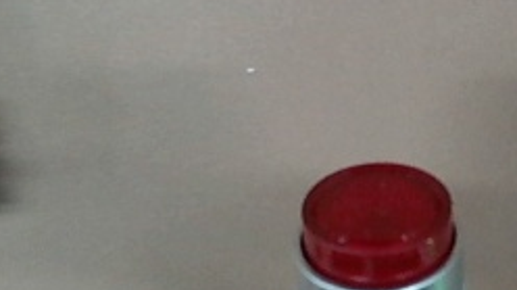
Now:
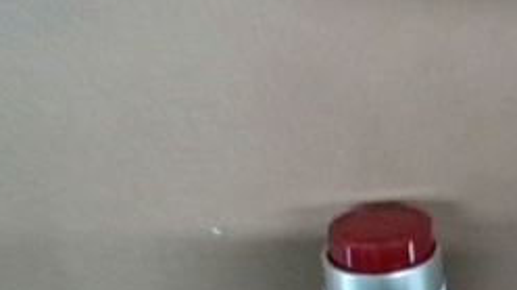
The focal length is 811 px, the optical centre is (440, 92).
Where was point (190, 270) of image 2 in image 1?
[225, 104]
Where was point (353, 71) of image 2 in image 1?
out of view
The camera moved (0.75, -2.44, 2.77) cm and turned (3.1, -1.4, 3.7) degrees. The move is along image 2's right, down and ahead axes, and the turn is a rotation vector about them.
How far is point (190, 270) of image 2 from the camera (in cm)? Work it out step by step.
In image 1: (225, 104)
Lens distortion: small
Corrected for the turn = (225, 104) rotated by (-3.1, 1.4, -3.7) degrees = (248, 161)
Disparity in y = 161 - 270 = -109 px
Pixels from centre = 161 - 92 = 69 px
Depth = (focal length * move down - pixels from centre * move ahead) / disparity = (811 * (-2.44) - 69 * 2.77) / (-109) = (-1978.84 - 191.13) / (-109) = -2169.97 / (-109) = 19.9 cm
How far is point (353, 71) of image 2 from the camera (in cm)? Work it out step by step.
In image 1: out of view, so can't triangulate
Depth by eye ~ 18.5 cm
